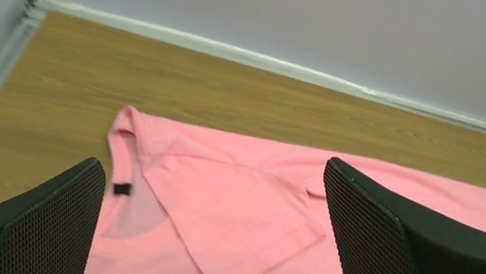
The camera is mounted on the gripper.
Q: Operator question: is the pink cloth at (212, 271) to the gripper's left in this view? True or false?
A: true
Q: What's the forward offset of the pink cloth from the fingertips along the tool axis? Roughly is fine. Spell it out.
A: seven centimetres
